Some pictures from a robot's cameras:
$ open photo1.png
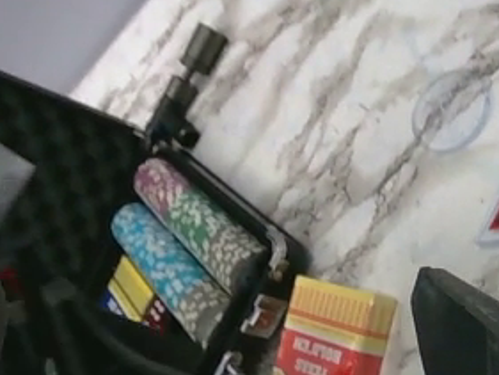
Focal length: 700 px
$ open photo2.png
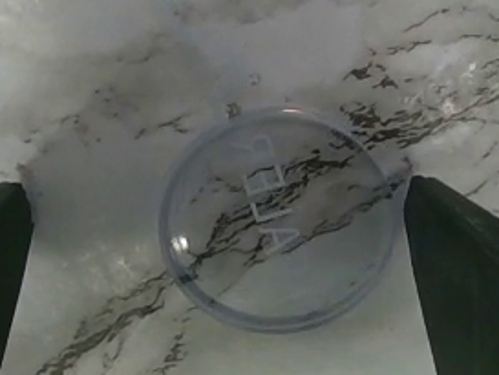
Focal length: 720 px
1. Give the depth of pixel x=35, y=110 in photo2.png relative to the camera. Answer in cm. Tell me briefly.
About 14.8 centimetres from the camera.
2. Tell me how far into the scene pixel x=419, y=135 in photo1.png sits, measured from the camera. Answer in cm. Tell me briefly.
Around 42.5 centimetres.
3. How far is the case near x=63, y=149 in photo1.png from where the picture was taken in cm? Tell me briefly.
The case near x=63, y=149 in photo1.png sits about 58.0 centimetres away.
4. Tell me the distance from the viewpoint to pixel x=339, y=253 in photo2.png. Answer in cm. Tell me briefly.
Maybe 16.1 centimetres.
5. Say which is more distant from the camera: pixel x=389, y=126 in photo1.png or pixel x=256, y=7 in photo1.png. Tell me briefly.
Looks like pixel x=256, y=7 in photo1.png.
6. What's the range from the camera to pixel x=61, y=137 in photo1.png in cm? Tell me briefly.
The camera is 57.4 centimetres from pixel x=61, y=137 in photo1.png.
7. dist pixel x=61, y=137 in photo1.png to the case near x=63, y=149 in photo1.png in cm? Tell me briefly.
Approximately 1.1 centimetres.
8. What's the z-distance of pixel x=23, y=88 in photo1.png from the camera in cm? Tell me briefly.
54.1 centimetres from the camera.
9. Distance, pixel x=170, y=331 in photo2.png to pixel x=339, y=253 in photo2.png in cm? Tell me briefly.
Straight line: 4.2 centimetres.
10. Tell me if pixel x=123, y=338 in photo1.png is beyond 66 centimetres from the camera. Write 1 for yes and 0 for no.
0
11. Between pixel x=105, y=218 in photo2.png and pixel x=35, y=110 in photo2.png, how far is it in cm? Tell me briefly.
Just about 2.8 centimetres.
